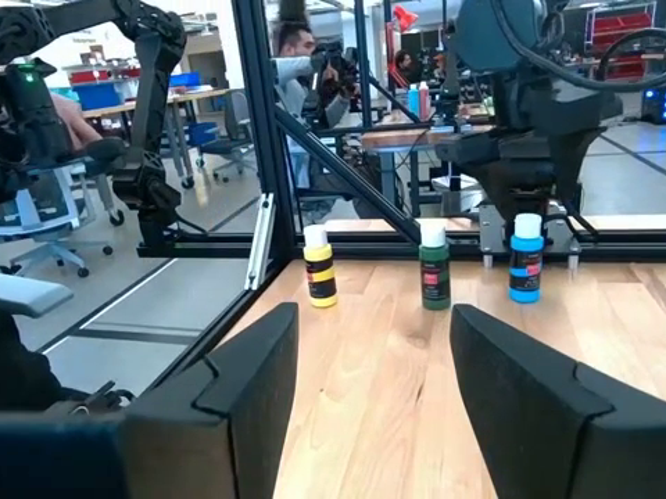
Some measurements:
State the distance between the gripper fingertips and the green bottle @ x=433, y=241.
40.3 centimeters
What's the lateral misalignment of the yellow bottle @ x=317, y=250 relative to the jaws?
left by 3.6 centimeters
How much does the wrist need to advance for the fingertips to be even with the yellow bottle @ x=317, y=250?
40.4 centimeters
